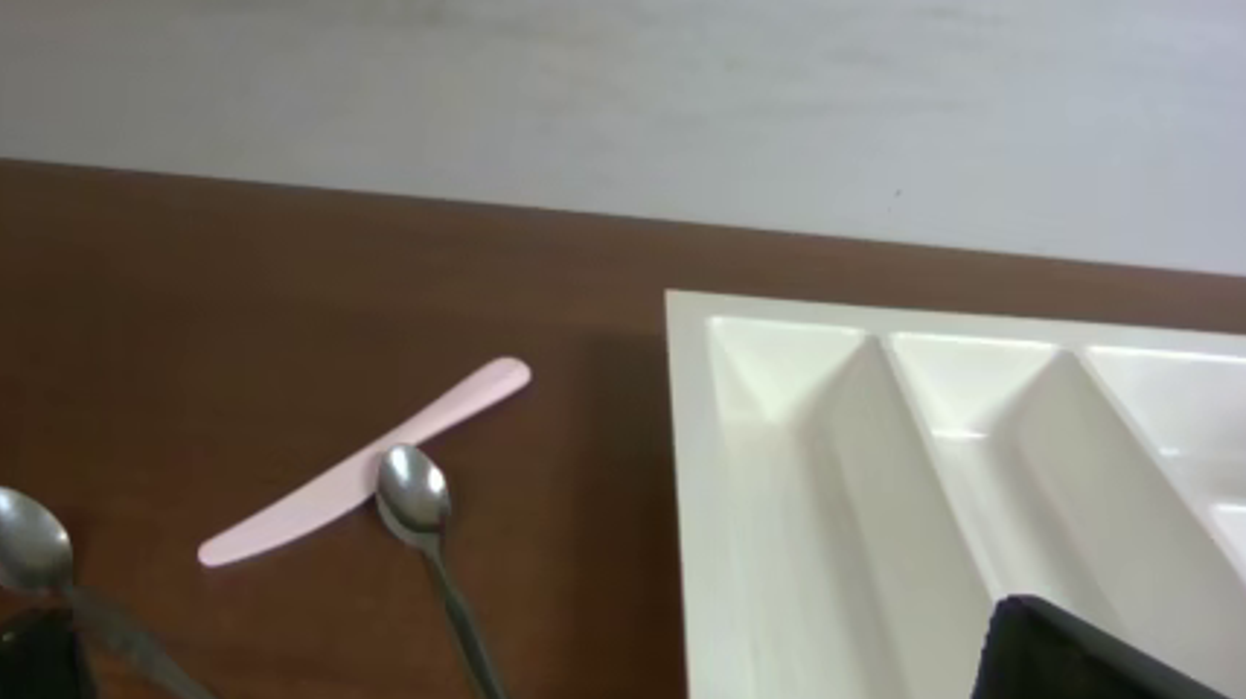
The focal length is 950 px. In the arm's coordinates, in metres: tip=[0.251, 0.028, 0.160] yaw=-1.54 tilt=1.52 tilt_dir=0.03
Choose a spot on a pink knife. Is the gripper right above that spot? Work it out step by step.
Pink knife: pixel (321, 502)
Spot straight below the gripper: below the picture
Offset right in the picture ~ -0.077 m
Offset up in the picture ~ 0.216 m
Picture right, in the arm's axes = (cos(yaw), sin(yaw)) = (cos(-1.54), sin(-1.54)) = (0.031, -1.000)
Picture up, in the arm's axes = (-sin(yaw), cos(yaw)) = (1.000, 0.031)
Move = offset right * picture right + offset up * picture up = -0.077 * (0.031, -1.000) + 0.216 * (1.000, 0.031) = (0.214, 0.084) m
Goal = tip + move = (0.251, 0.028) + (0.214, 0.084) = (0.465, 0.112) m
Distance to move = sqrt(0.214**2 + 0.084**2) = 0.230 m
Lined up (within 0.02 m)? 0.230 >= 0.02, so no
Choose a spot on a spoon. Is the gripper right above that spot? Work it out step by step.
Spoon: pixel (411, 487)
Spot straight below the gripper: below the picture
Offset right in the picture ~ -0.041 m
Offset up in the picture ~ 0.208 m
Picture right, in the arm's axes = (cos(yaw), sin(yaw)) = (cos(-1.54), sin(-1.54)) = (0.031, -1.000)
Picture up, in the arm's axes = (-sin(yaw), cos(yaw)) = (1.000, 0.031)
Move = offset right * picture right + offset up * picture up = -0.041 * (0.031, -1.000) + 0.208 * (1.000, 0.031) = (0.207, 0.047) m
Goal = tip + move = (0.251, 0.028) + (0.207, 0.047) = (0.458, 0.075) m
Distance to move = sqrt(0.207**2 + 0.047**2) = 0.212 m
Lined up (within 0.02 m)? 0.212 >= 0.02, so no
